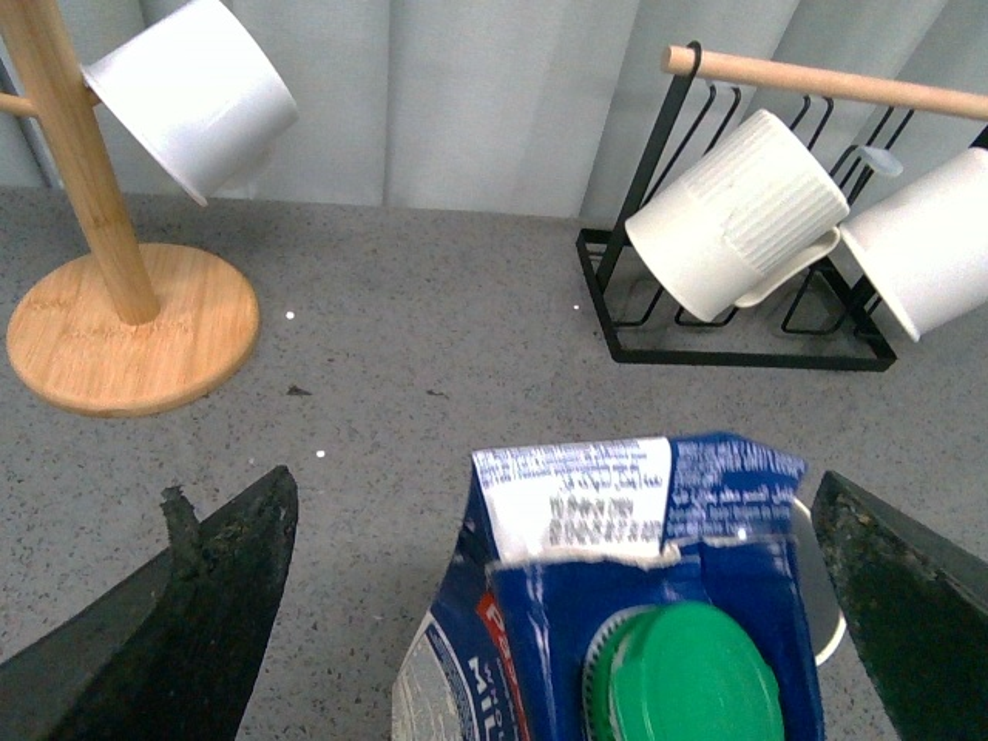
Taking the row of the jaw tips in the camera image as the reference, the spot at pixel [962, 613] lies below it.
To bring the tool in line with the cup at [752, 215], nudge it right.
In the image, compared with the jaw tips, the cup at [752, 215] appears higher.
